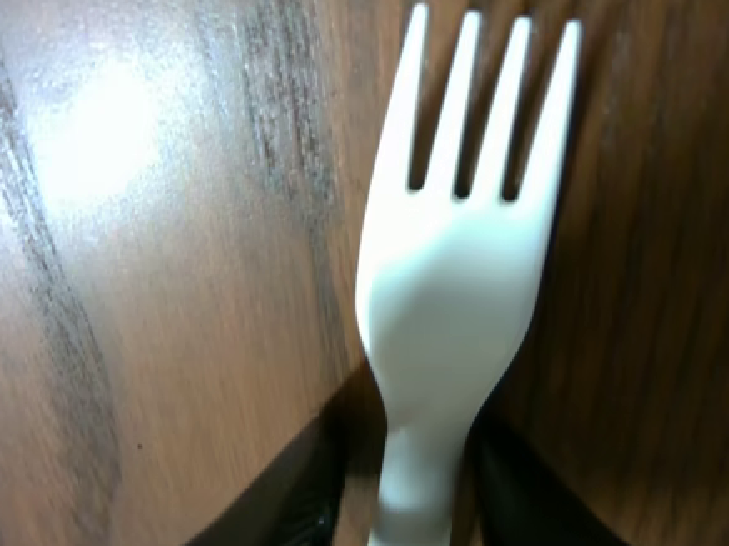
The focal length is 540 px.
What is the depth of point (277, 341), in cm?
8.7
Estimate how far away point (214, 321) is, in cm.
8.6
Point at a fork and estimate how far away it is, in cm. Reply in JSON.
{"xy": [449, 289], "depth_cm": 7.4}
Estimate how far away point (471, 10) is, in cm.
6.7
